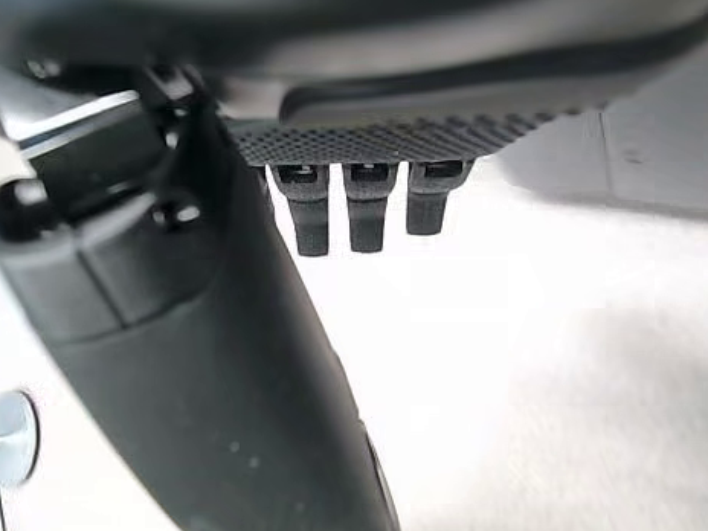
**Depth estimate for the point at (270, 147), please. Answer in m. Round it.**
It's roughly 0.08 m from the lens.

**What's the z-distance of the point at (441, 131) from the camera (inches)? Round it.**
Roughly 3 in.

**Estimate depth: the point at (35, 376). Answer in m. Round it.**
It's roughly 1.11 m from the lens.

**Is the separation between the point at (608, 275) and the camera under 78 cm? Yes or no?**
yes

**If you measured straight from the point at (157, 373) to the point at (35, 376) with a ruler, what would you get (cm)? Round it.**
They're about 136 cm apart.

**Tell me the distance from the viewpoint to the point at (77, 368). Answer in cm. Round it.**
About 6 cm.

